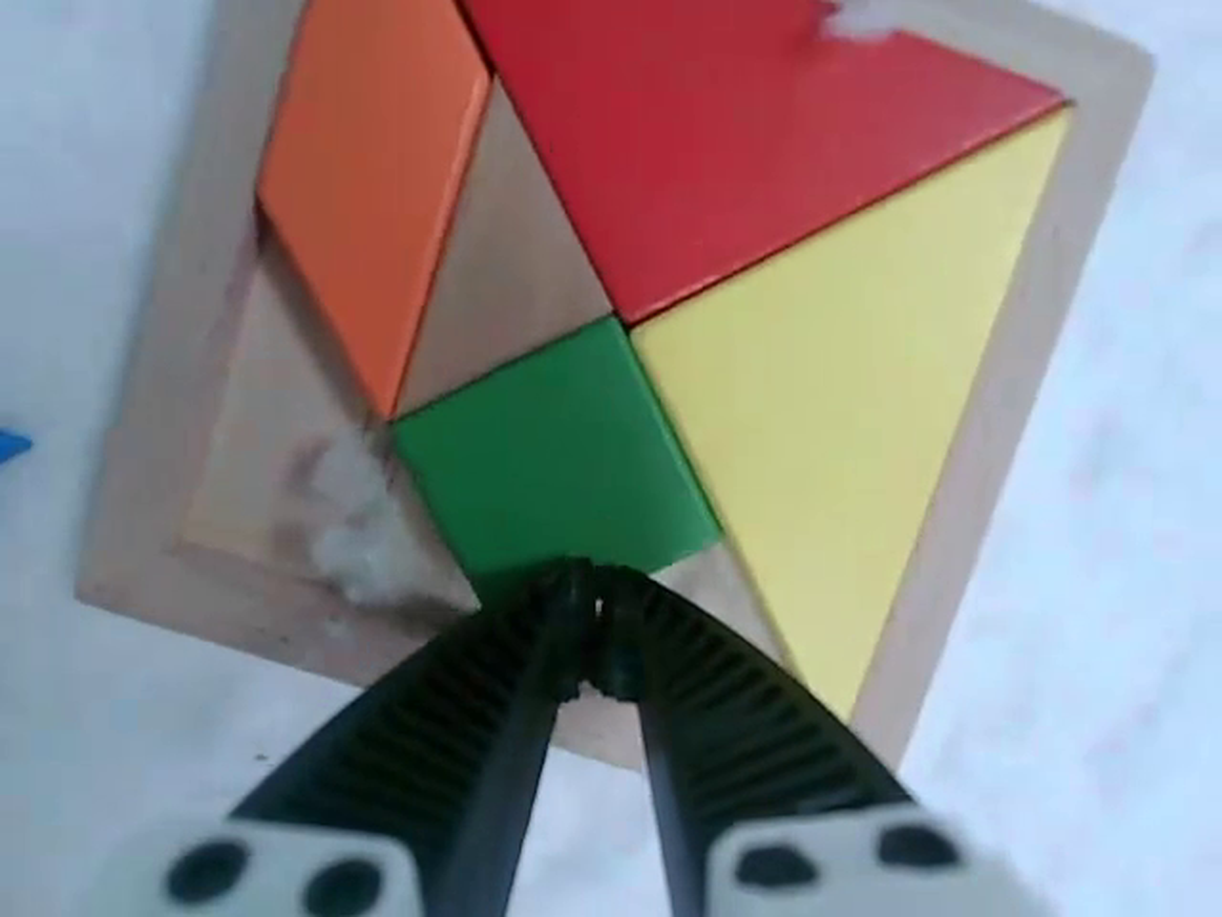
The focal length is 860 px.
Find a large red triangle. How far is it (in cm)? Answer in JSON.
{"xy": [724, 132], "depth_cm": 11.2}
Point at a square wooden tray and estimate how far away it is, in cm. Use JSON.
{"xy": [182, 325], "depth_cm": 11.3}
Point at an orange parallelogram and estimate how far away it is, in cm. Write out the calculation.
Location: (373, 182)
Edges: (261, 166), (451, 216)
Size in the image = √((451 − 261)² + (216 − 166)²) = 196 px
Real size ≈ 2.4 cm
Depth = focal length × real size ÷ size in the image = 860 × 2.4 ÷ 196 = 10.5 cm
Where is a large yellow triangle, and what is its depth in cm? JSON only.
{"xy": [860, 404], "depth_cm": 11.9}
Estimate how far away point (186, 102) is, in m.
0.11
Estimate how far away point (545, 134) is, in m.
0.11
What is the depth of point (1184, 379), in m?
0.13
